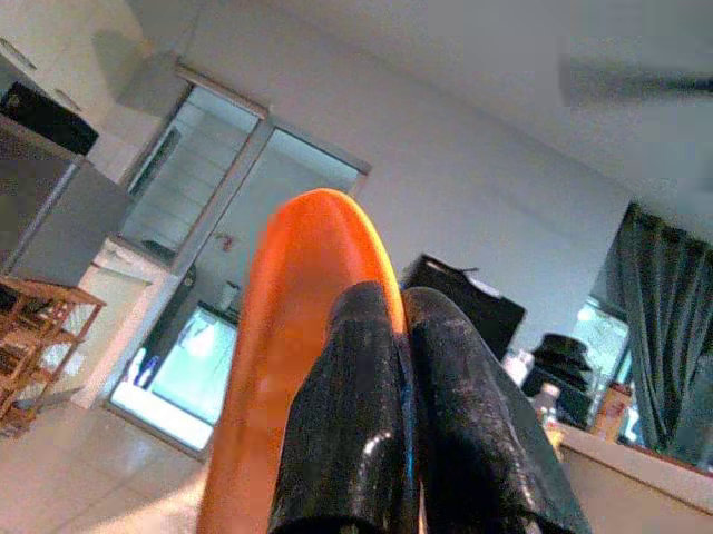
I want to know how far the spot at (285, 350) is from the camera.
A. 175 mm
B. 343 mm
A
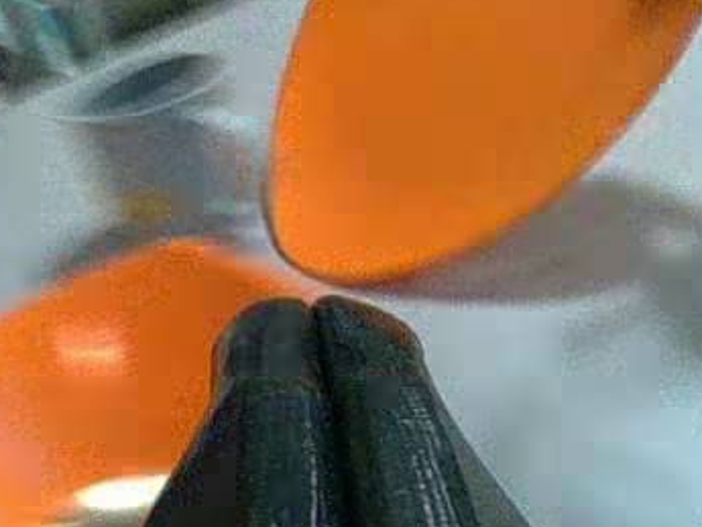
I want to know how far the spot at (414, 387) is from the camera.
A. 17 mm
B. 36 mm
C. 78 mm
C
